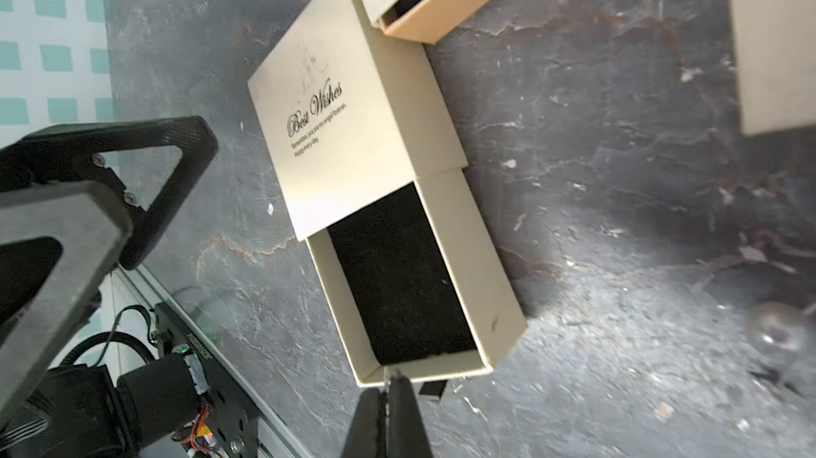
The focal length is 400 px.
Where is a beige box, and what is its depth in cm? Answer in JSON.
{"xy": [369, 160], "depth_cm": 15.1}
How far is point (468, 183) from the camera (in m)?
0.165
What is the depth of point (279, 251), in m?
0.272
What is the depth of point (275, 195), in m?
0.265
